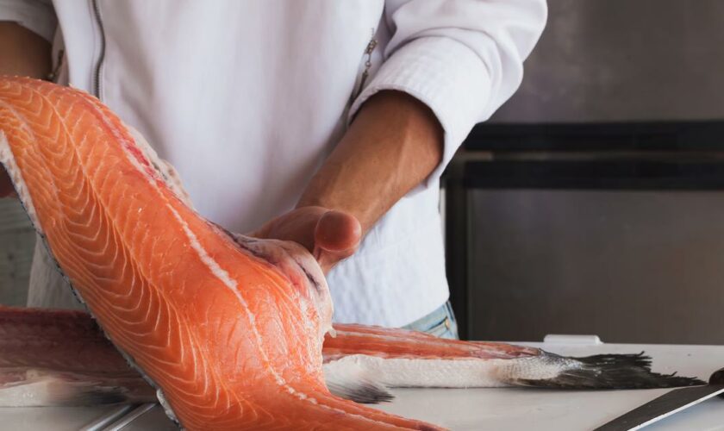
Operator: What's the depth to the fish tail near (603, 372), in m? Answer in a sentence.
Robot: In camera coordinates, the fish tail near (603, 372) has a depth of 1.51 m.
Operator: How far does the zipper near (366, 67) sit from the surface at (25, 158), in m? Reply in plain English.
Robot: Straight-line distance, the surface at (25, 158) to the zipper near (366, 67): 0.53 m.
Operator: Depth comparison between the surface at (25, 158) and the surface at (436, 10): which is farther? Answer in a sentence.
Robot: As for the surface at (25, 158) and the surface at (436, 10), the farther away is the surface at (436, 10).
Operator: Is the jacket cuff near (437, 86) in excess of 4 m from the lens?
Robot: No.
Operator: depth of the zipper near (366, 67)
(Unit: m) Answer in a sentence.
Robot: The picture puts the zipper near (366, 67) at a depth of 1.78 m.
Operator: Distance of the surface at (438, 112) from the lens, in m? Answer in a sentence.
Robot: The estimated depth of the surface at (438, 112) from the camera is 1.65 m.
